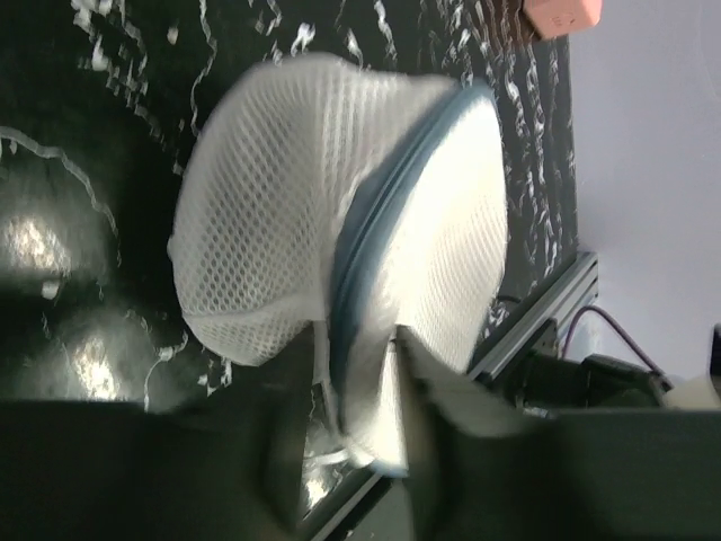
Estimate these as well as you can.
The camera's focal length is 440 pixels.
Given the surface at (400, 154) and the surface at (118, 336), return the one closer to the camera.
the surface at (400, 154)
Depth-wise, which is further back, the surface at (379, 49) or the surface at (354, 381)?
the surface at (379, 49)
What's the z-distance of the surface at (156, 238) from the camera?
20.5 cm
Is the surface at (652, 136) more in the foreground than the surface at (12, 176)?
nope
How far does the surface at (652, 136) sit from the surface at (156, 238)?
65.3 cm
